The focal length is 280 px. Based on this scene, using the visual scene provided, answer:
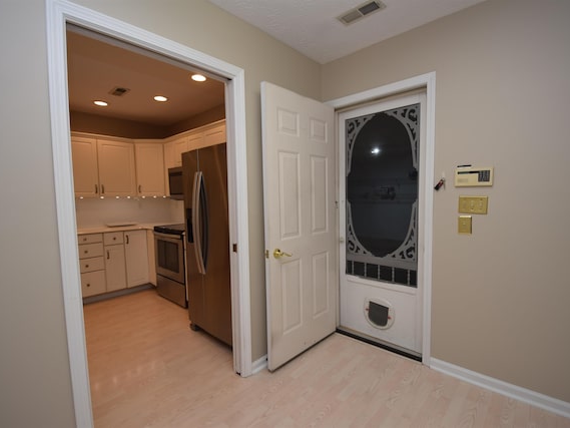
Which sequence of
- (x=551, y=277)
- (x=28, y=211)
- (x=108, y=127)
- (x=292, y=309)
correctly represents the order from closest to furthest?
(x=28, y=211) < (x=551, y=277) < (x=292, y=309) < (x=108, y=127)

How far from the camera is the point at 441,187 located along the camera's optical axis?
2044mm

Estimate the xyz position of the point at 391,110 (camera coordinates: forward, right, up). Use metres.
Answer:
(2.38, 0.92, 0.89)

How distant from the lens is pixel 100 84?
3.04m

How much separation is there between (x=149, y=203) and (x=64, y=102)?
377 cm

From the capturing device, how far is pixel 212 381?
83.2 inches

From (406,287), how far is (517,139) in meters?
1.35

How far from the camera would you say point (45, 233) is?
129 centimetres

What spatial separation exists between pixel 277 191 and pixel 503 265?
1621mm

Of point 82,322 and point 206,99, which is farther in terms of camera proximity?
point 206,99

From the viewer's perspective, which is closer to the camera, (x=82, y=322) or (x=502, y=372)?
(x=82, y=322)

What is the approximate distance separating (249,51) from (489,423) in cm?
288

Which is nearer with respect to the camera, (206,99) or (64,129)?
(64,129)

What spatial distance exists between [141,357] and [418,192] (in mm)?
2751

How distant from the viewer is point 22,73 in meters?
1.22

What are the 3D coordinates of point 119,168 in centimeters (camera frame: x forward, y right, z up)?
(422, -245, 67)

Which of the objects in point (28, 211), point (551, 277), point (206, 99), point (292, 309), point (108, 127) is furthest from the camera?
point (108, 127)

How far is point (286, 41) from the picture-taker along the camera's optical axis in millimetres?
2300

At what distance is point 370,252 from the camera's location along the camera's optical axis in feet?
8.58

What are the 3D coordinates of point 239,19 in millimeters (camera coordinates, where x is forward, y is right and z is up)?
(1995, -318, 1381)

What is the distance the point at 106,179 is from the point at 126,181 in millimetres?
257

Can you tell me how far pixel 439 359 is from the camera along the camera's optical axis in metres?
2.13

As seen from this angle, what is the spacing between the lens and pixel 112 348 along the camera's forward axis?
264cm
